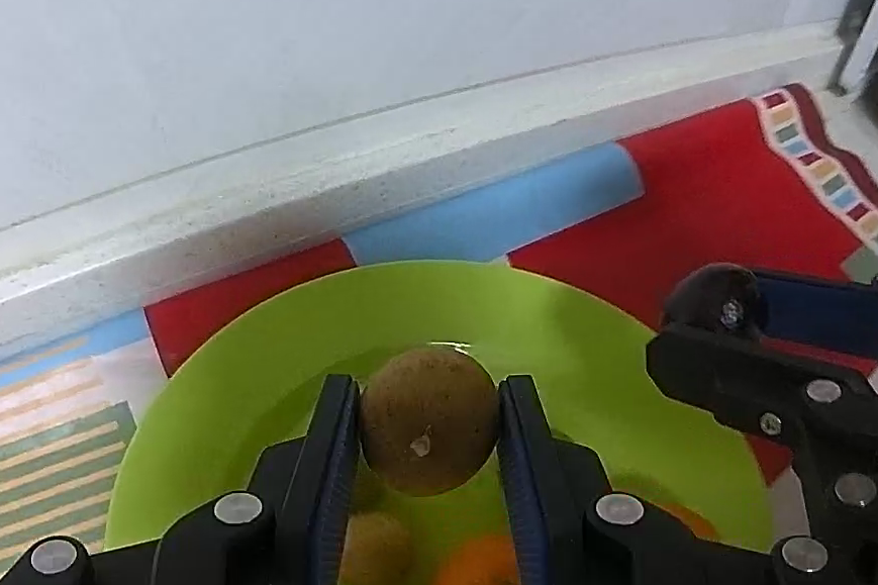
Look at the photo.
With the green plate @ <231, 417> as the reference, the brown round fruit @ <428, 431> lies to the right in the picture.
With the brown round fruit @ <428, 431> as reference, camera depth of the green plate @ <231, 417>: farther.
